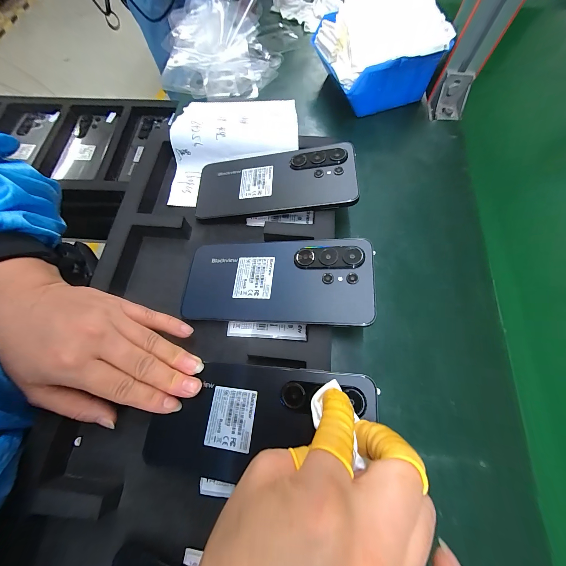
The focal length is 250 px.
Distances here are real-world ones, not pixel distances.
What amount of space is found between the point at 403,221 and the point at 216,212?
20.6cm

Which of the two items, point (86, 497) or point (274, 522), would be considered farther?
point (86, 497)

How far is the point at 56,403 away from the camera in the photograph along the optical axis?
0.178 m

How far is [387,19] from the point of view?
1.188 feet

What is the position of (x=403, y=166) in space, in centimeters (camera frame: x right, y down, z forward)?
(14.6, -14.1, 30.5)

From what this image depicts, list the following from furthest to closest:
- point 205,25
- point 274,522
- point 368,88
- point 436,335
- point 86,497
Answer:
point 205,25 → point 368,88 → point 436,335 → point 86,497 → point 274,522

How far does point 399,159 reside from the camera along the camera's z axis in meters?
0.311

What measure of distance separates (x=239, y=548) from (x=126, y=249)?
0.248 meters

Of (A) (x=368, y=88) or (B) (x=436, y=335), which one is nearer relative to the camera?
(B) (x=436, y=335)

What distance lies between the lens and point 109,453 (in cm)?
20.0

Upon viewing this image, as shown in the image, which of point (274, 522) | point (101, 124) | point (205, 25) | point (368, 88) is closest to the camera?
point (274, 522)

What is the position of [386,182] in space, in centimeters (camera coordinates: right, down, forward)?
(12.2, -11.8, 29.7)

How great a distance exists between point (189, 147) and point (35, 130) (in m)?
0.446

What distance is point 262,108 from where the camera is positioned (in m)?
0.346

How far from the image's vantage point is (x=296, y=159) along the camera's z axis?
0.266 meters

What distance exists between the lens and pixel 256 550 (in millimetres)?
96

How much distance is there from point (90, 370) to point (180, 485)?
109 mm

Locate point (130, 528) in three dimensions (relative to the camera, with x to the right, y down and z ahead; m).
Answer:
(-0.110, 0.177, 0.182)

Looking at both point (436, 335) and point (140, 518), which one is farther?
point (436, 335)

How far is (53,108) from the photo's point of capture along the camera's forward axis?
49.0cm

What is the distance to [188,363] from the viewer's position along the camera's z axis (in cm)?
20.2

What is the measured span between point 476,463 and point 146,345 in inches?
10.72

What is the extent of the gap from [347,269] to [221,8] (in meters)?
0.472
